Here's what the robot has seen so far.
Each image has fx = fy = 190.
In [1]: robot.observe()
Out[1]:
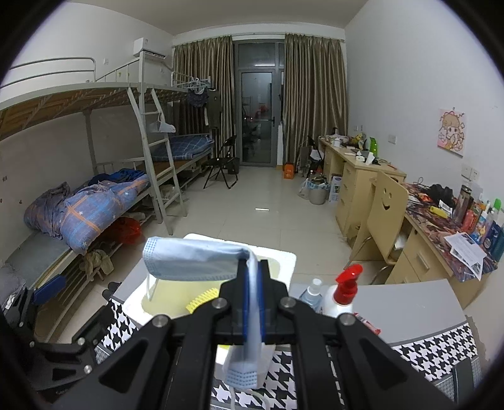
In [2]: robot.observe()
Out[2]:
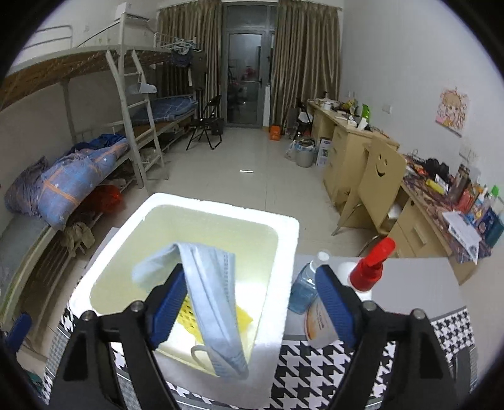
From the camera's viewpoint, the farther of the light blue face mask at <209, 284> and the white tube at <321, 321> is the white tube.
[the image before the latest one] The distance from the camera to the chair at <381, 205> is 37 inches.
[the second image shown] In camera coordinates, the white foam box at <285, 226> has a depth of 7 inches.
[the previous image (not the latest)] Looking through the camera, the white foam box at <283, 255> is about 10 inches away.
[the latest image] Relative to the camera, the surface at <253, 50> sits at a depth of 97 inches.
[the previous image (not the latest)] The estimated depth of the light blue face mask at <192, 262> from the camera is 5 inches.
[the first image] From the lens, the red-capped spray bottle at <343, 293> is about 8 inches away.
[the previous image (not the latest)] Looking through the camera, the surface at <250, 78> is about 117 inches away.
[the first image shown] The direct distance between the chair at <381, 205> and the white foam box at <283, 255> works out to 39 inches.
